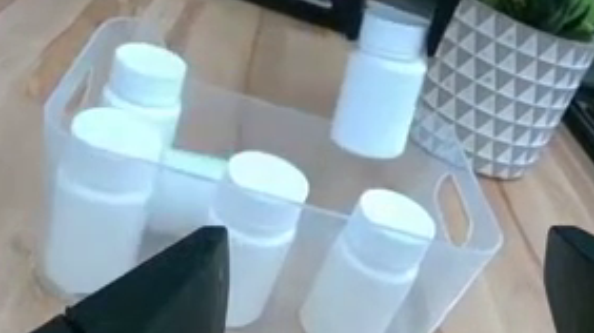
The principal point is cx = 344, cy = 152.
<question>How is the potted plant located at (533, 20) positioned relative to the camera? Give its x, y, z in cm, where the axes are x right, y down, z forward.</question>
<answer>[14.8, -9.6, 51.3]</answer>
